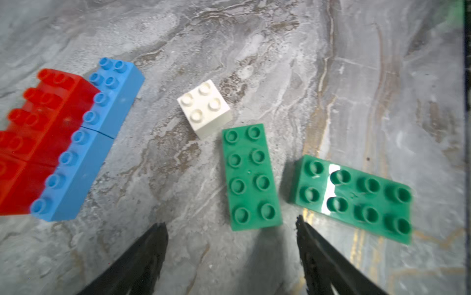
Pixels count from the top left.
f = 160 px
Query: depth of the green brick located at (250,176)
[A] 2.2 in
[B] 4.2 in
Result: [B]
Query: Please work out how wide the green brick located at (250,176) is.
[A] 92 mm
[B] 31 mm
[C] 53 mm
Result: [B]
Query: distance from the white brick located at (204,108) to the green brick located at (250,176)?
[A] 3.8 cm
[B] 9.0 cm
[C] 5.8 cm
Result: [C]
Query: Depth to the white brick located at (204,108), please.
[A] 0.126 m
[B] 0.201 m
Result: [A]
